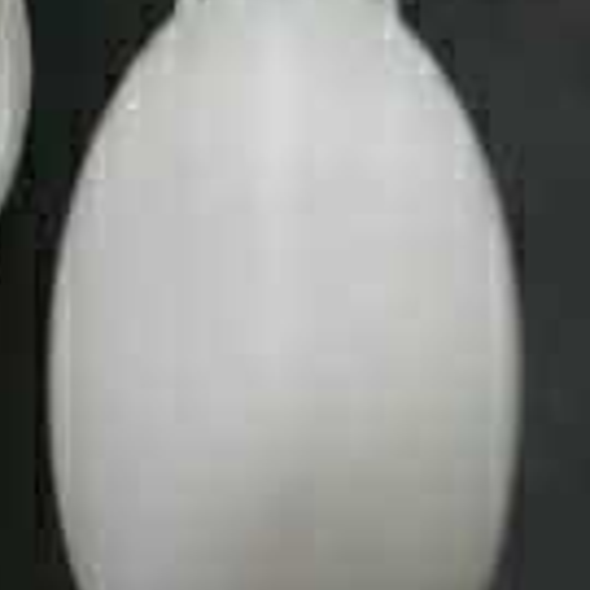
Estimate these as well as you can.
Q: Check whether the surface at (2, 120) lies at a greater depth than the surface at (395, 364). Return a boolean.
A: True
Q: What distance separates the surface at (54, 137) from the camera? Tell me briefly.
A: Roughly 6.6 inches from the viewpoint.
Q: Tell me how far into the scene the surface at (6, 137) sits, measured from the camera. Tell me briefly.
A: About 5.7 inches from the camera.
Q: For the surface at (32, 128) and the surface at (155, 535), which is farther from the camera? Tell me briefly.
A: The more distant is the surface at (32, 128).
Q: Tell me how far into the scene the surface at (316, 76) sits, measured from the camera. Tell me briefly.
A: I'd say 3.2 inches.
